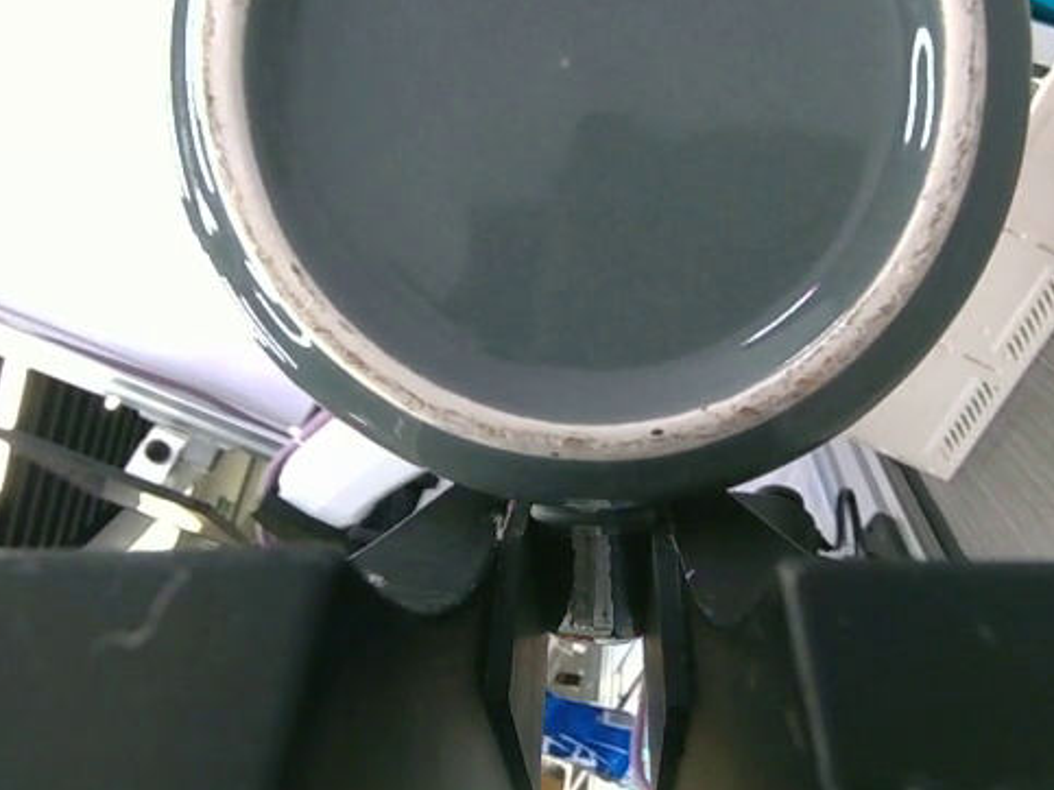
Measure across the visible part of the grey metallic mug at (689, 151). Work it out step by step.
Actual span ≈ 8.0 cm
Opposite edges: (180, 151), (1020, 151)
Apparent span = 1020 - 180 = 840 px
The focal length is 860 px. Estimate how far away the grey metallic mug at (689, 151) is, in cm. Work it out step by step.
Distance = focal length × actual span / apparent span = 860 × 8.0 / 840 = 8.2 cm
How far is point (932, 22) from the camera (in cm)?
8.0
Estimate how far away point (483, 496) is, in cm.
9.8
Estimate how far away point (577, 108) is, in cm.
8.4
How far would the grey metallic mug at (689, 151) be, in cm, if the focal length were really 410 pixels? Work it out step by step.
Distance = focal length × actual span / apparent span = 410 × 8.0 / 840 = 3.9 cm
